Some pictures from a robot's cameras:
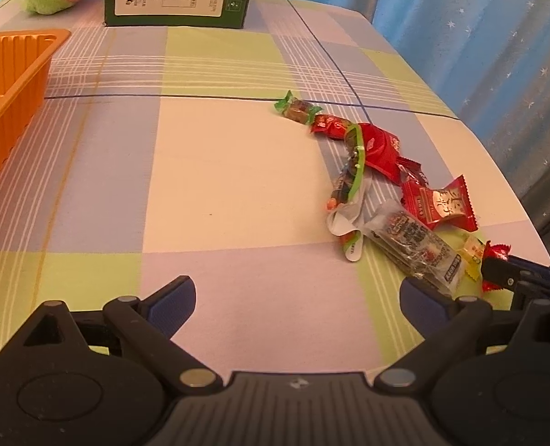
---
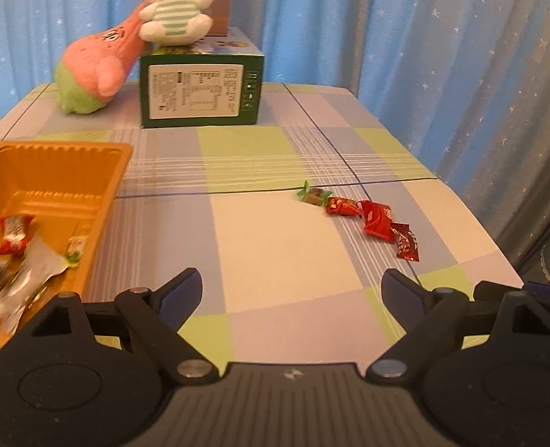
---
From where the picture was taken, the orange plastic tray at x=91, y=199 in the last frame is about 38.4 cm away.
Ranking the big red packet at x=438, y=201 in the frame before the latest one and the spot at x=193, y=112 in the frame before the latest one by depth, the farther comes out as the spot at x=193, y=112 in the frame before the latest one.
